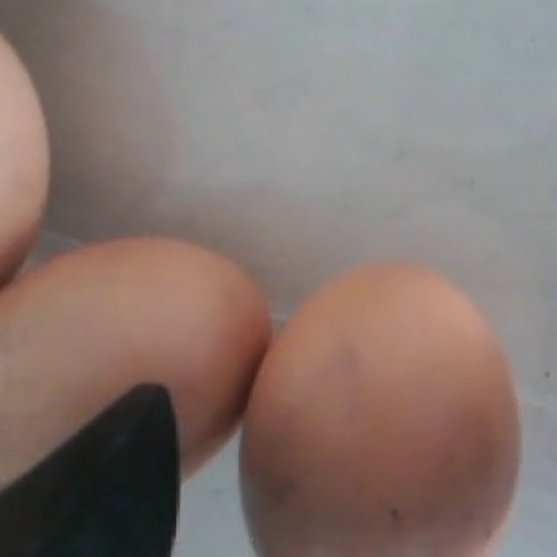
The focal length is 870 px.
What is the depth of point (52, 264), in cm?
13.7
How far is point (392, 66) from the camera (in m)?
0.153
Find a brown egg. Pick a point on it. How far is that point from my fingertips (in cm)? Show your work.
Where the fingertips would meet: pixel (405, 447), depth ≈ 12.0 cm
Brown egg: pixel (379, 460), depth ≈ 11.7 cm
Ahead = object depth - fingertip depth = 11.7 - 12.0 = -0.3 cm
Right of the fingertips ≈ -0.3 cm
Down from the fingertips ≈ 0.1 cm
Straight-line distance = √(ahead² + right² + down²) = √((-0.3)² + (-0.3)² + 0.1²) = 0.4 cm
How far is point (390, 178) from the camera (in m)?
0.157
